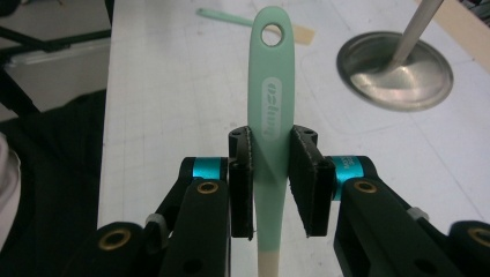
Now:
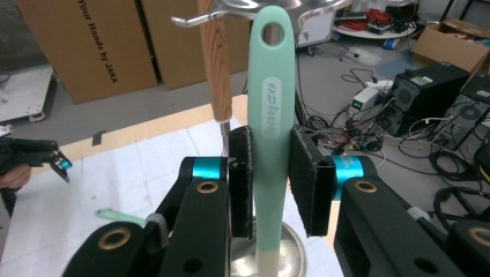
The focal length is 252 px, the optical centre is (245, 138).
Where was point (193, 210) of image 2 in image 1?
on the gripper
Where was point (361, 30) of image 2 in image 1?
out of view
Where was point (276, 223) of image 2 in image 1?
moved
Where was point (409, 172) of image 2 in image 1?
out of view
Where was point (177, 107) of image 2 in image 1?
out of view
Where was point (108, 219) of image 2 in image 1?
[210, 19]
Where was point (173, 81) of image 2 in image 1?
out of view
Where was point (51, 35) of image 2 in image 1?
out of view
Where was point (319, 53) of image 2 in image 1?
out of view
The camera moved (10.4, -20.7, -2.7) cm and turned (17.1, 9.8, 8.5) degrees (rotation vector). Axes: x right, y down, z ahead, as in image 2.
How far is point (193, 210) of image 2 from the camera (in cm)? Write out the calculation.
Match in image 1: it moves with the camera, so can't triangulate
Depth by eye ≈ 5.9 cm
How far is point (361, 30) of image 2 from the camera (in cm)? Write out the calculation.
Match in image 1: out of view, so can't triangulate
Depth by eye ≈ 244.1 cm
